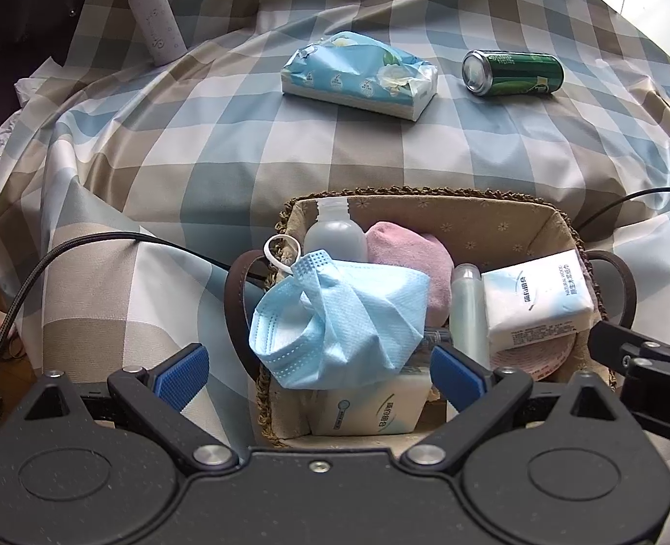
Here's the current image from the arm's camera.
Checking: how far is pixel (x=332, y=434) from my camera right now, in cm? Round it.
22 cm.

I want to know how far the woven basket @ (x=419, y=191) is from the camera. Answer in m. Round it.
0.26 m.

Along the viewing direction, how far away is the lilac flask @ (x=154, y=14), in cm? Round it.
42 cm.

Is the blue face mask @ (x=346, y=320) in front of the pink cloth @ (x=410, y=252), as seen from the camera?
Yes.

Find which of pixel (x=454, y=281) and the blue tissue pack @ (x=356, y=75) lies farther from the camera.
The blue tissue pack @ (x=356, y=75).

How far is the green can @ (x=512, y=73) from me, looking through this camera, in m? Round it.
0.33 m.

